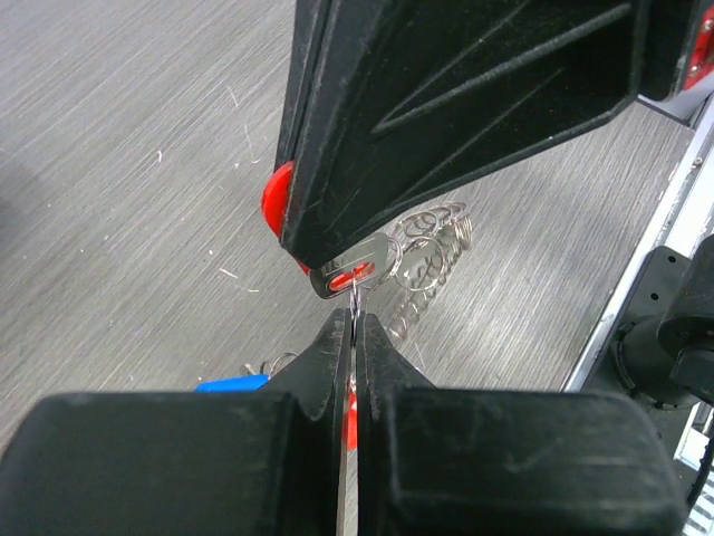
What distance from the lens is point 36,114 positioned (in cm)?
41.5

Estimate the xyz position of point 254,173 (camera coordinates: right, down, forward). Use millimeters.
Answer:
(-92, -87, 395)

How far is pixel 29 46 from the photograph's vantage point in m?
0.446

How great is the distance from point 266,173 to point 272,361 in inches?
6.66

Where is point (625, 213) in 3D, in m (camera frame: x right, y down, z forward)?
(0.240, -0.050, 0.388)

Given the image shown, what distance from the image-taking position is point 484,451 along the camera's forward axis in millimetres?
31

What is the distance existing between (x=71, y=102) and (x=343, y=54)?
1.519 feet

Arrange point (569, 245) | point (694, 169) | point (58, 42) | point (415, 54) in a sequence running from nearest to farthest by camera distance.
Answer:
point (415, 54)
point (569, 245)
point (694, 169)
point (58, 42)

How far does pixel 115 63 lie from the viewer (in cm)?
44.1

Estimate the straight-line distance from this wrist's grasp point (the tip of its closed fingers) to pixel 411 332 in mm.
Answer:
202

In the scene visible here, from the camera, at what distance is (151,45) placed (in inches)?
17.74

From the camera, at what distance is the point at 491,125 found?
0.096 m

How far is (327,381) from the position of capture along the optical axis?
8.5cm

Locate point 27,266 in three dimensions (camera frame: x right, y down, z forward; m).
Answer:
(-0.273, -0.003, 0.358)

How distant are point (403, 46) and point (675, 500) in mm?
69

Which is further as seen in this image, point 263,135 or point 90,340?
point 263,135

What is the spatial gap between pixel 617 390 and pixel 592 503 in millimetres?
350

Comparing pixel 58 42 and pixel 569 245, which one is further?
pixel 58 42

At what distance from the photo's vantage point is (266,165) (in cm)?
39.9

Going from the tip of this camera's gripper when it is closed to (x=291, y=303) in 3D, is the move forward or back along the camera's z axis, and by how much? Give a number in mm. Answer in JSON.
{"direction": "forward", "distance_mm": 202}

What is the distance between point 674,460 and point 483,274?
18.7 cm

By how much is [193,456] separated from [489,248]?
36.5 cm

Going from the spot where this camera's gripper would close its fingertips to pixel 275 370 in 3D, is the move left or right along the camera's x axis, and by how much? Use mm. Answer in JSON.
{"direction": "left", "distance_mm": 60}

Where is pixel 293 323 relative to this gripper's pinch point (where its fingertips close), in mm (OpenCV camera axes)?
(-47, 25, 195)

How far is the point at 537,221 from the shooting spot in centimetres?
38.3

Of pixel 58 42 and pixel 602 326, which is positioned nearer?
pixel 602 326

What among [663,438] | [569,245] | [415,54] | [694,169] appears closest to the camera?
[415,54]
